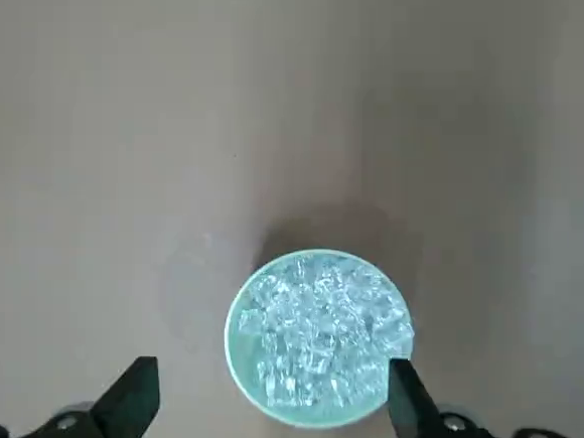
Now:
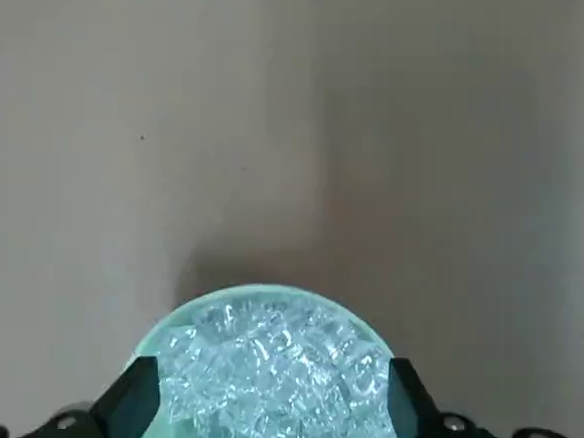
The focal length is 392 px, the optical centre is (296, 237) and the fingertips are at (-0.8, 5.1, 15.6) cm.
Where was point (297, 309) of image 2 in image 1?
[345, 265]
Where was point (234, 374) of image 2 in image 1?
[299, 310]
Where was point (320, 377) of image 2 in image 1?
[356, 311]
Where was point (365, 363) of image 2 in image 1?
[386, 301]
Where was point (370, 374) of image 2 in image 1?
[389, 308]
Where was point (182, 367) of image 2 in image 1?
[269, 302]
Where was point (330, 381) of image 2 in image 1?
[362, 314]
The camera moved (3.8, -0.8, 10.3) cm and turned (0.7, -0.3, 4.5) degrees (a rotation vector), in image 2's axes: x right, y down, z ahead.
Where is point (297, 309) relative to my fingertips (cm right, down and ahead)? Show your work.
Match in image 1: (345, 265)
Lens distortion: small
Corrected for the turn = (345, 265) rotated by (-0.7, 0.3, -4.5) degrees = (349, 266)
Parallax in x = 349 - 297 = 52 px
Pixels from centre = 349 - 296 = 53 px
Depth = (focal length * move right - pixels from centre * move ahead) / parallax = (392 * 3.8 - 53 * 10.3) / 52 = (1489.6 - 545.9) / 52 = 943.7 / 52 = 18.1 cm
Right of the camera = (x - centre x) * depth / focal length = (297 - 296) * 18.1 / 392 = 0.0 cm
Down from the camera = (y - centre y) * depth / focal length = (309 - 237) * 18.1 / 392 = 3.3 cm
Offset = (right, down, depth) - fingertips = (0.0, 3.3, 18.1) - (-0.8, 5.1, 15.6) = (0.8, -1.8, 2.5) cm
Between the fingers? no
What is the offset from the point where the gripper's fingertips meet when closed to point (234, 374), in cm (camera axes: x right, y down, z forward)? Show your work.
Match in image 1: (299, 310)
Lens distortion: small
Corrected for the turn = (299, 310) rotated by (-0.7, 0.3, -4.5) degrees = (307, 314)
Parallax in x = 307 - 234 = 73 px
Pixels from centre = 307 - 296 = 11 px
Depth = (focal length * move right - pixels from centre * move ahead) / parallax = (392 * 3.8 - 11 * 10.3) / 73 = (1489.6 - 113.3) / 73 = 1376.3 / 73 = 18.9 cm
Right of the camera = (x - centre x) * depth / focal length = (234 - 296) * 18.9 / 392 = -3.0 cm
Down from the camera = (y - centre y) * depth / focal length = (374 - 237) * 18.9 / 392 = 6.6 cm
Offset = (right, down, depth) - fingertips = (-3.0, 6.6, 18.9) - (-0.8, 5.1, 15.6) = (-2.2, 1.5, 3.3) cm
Between the fingers? no
